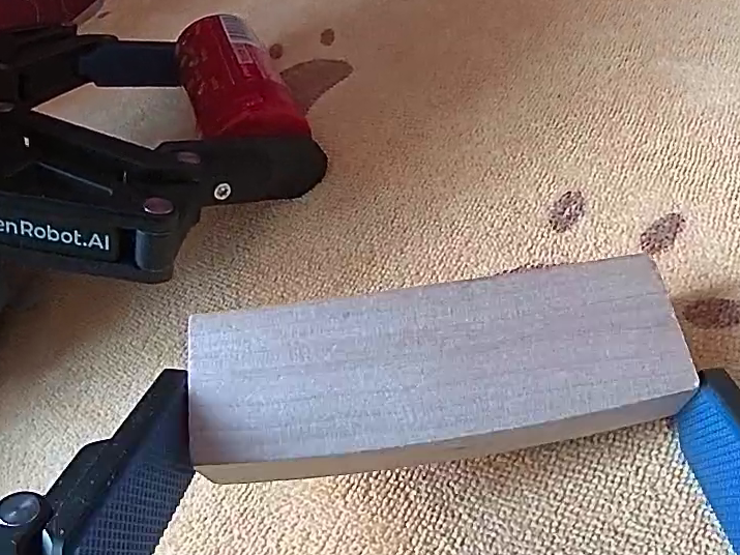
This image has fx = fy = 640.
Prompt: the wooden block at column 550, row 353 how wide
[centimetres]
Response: 3.1 centimetres.

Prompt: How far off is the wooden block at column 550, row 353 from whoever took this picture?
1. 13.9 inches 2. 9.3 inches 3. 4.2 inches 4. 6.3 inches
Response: 3

